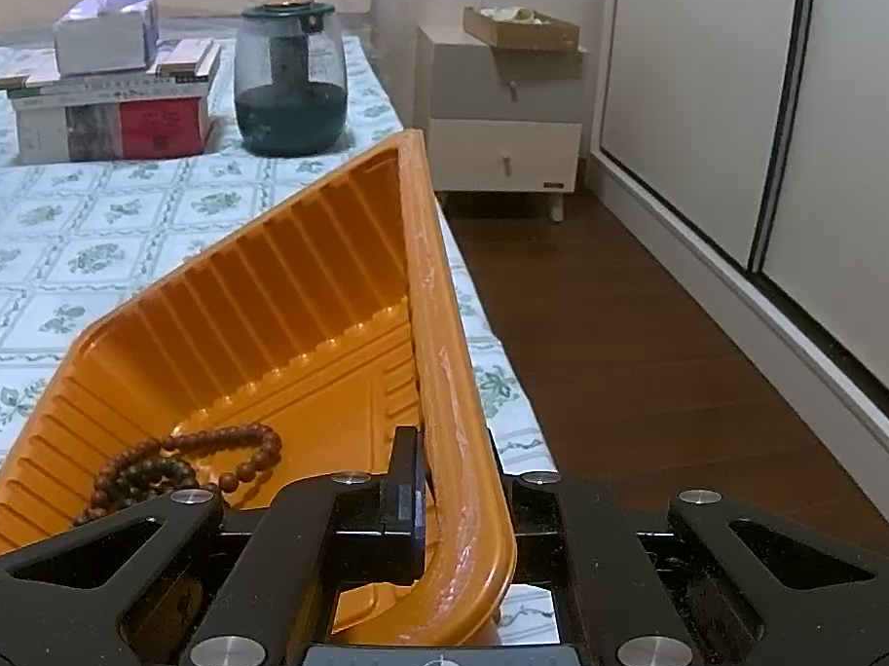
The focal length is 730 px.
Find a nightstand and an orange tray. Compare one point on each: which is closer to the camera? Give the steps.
Nightstand: at (499, 117), depth ≈ 185.0 cm
Orange tray: at (314, 324), depth ≈ 35.2 cm
Depths: 35.2 < 185.0
Closer: orange tray
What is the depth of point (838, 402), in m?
1.125
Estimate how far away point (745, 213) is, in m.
1.476
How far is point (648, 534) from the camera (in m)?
0.084
